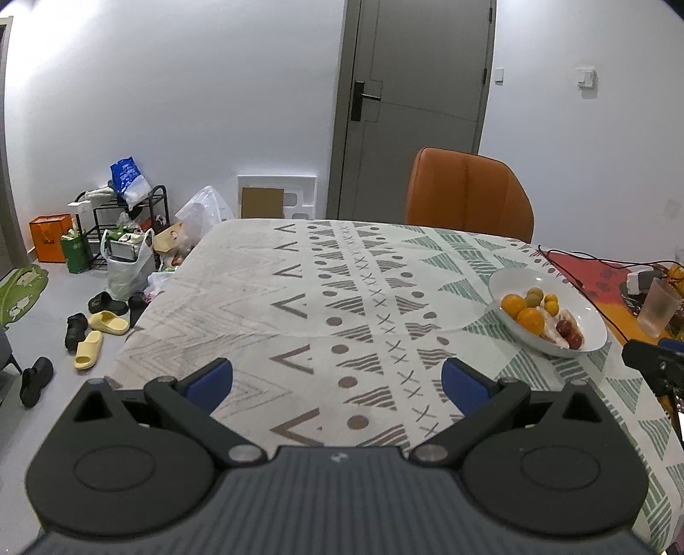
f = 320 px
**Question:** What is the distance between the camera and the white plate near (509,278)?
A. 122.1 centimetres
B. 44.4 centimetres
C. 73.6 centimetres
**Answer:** B

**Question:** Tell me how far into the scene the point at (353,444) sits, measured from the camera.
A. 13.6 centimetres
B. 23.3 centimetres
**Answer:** B

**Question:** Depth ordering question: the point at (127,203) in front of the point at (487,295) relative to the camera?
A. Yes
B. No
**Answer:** B

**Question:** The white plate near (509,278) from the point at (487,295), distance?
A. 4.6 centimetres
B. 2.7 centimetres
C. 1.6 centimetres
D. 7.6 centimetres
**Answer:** A

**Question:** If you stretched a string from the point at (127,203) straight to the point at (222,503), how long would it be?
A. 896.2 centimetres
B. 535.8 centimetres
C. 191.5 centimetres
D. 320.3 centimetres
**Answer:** C

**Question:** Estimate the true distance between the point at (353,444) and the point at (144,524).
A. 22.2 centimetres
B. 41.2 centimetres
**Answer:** A

